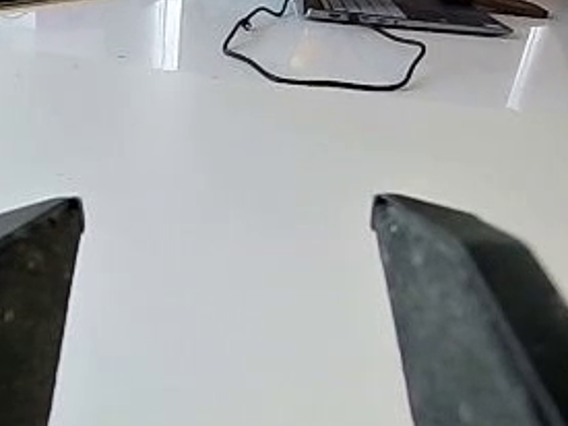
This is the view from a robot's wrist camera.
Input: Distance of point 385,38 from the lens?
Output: Maybe 66.4 cm.
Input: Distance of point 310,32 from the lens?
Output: Maybe 64.3 cm.
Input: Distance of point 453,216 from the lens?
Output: Maybe 8.6 cm.
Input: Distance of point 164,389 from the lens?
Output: Maybe 20.5 cm.
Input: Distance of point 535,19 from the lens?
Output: Maybe 86.4 cm.
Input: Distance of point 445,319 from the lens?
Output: Maybe 7.6 cm.
